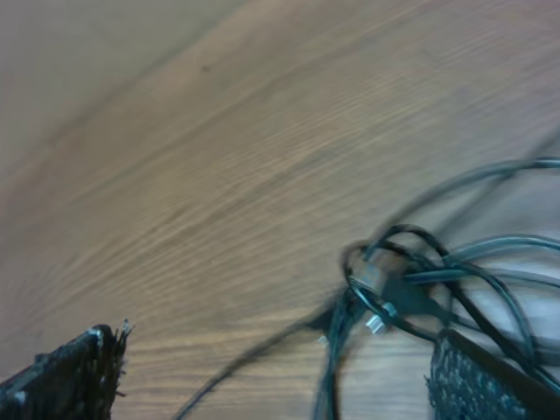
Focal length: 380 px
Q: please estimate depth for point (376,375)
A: 215 millimetres.
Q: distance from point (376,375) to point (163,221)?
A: 252 millimetres.
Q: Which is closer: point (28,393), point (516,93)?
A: Point (28,393).
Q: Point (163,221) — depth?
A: 381 millimetres.
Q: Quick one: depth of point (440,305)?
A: 209 millimetres.
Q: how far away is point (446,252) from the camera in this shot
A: 217 millimetres.
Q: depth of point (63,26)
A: 472 millimetres.
